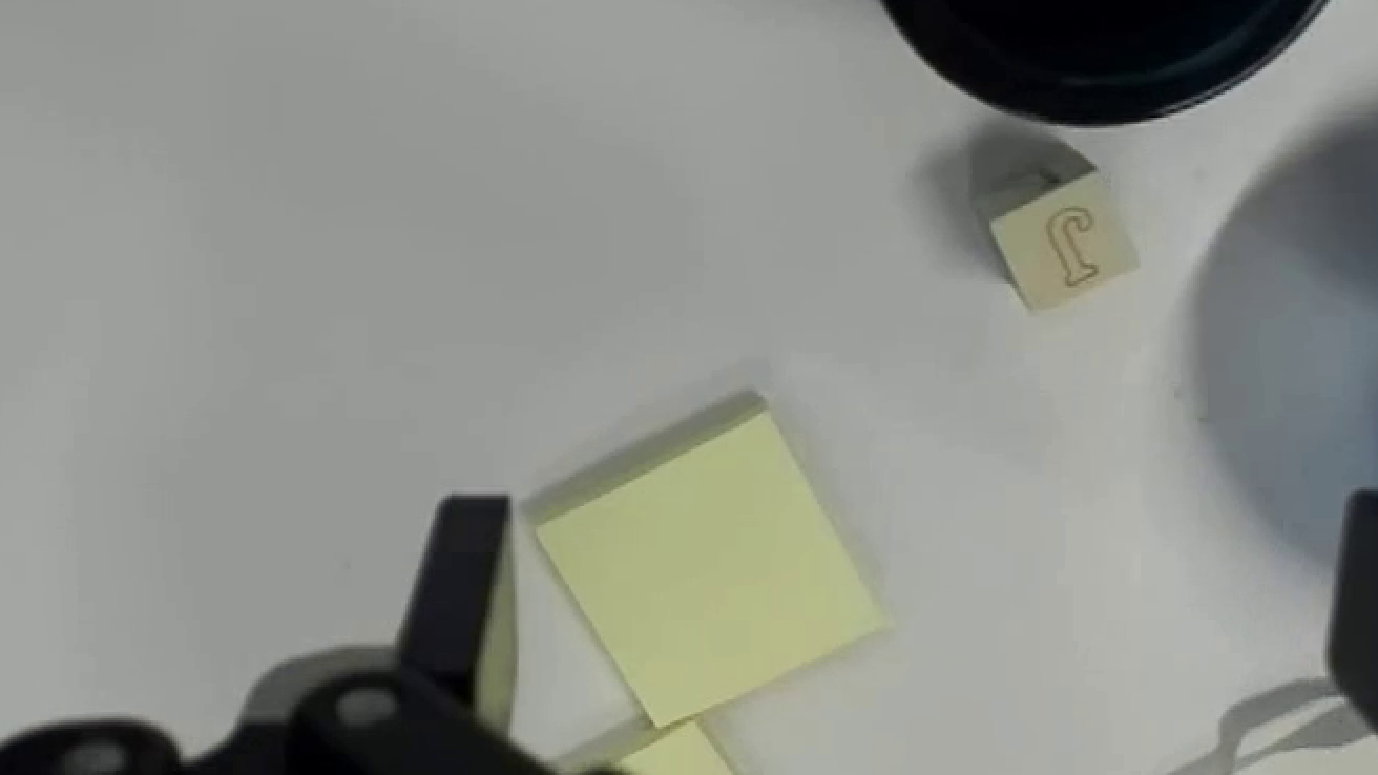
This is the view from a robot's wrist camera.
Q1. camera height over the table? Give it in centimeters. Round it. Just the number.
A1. 41

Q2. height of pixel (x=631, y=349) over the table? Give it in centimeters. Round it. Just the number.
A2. 0

